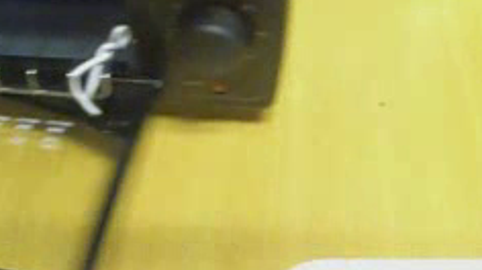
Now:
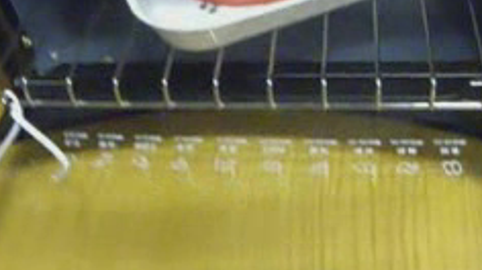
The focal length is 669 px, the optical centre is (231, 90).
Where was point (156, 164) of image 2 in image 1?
out of view
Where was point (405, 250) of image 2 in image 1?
[29, 206]
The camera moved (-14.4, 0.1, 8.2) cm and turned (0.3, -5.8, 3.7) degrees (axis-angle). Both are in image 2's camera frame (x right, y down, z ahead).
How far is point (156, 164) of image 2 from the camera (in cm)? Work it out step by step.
In image 1: out of view, so can't triangulate
Depth by eye ~ 32.3 cm
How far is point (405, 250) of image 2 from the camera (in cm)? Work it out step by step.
In image 1: (29, 206)
Lens distortion: too large to triangulate
Depth by eye ~ 27.1 cm
